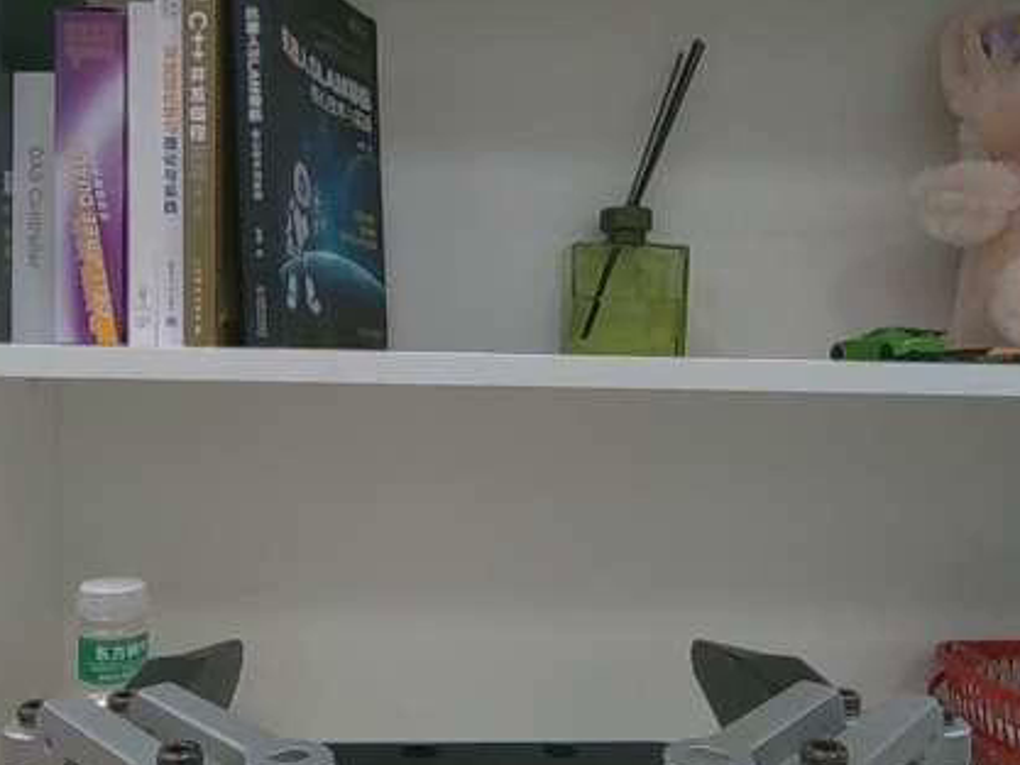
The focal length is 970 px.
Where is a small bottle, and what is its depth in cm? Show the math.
Position in the image: (108, 597)
Opposite edges: (77, 639), (147, 639)
Apparent size = 147 − 77 = 70 px
Real size ≈ 4.1 cm
Depth = focal length × real size / apparent size = 970 × 4.1 / 70 = 56.8 cm
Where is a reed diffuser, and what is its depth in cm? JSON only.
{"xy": [624, 277], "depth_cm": 73.3}
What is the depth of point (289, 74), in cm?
60.1
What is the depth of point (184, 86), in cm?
55.7
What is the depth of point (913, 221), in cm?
77.1
